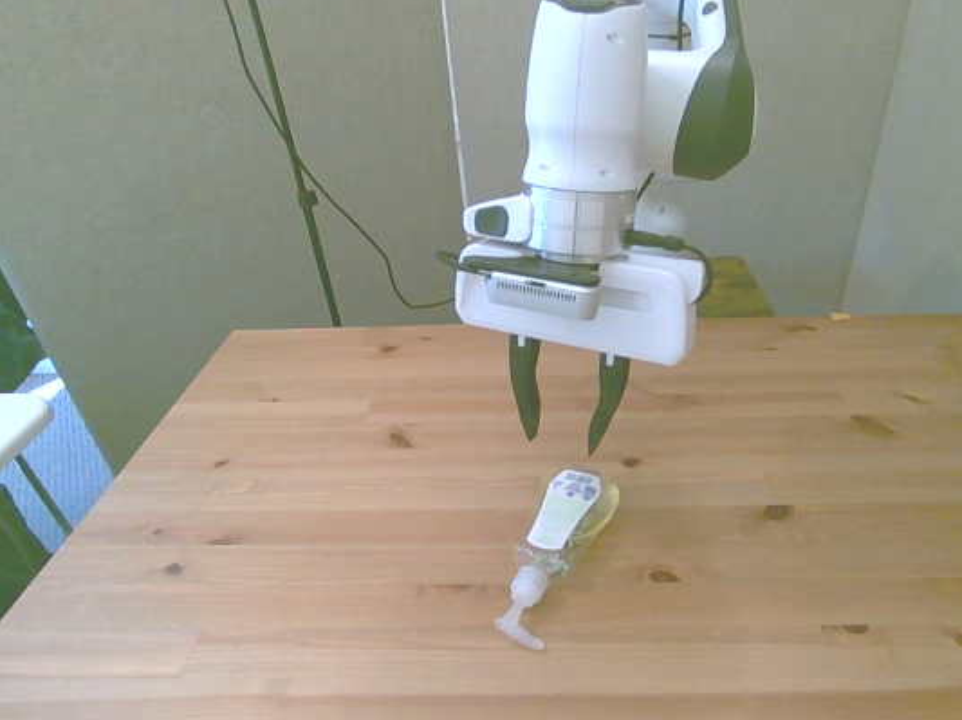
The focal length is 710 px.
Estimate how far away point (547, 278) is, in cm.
56.0
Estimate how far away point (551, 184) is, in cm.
50.2
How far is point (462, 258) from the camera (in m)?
0.577
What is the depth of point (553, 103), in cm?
48.3
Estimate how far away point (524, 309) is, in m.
0.575
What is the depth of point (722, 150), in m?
0.553
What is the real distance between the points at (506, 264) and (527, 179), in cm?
7.9
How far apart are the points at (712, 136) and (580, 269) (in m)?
0.145
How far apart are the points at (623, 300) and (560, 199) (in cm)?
9.1
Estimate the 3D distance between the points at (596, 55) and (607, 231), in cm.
11.8
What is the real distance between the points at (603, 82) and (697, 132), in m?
0.106
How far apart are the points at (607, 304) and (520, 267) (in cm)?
7.8
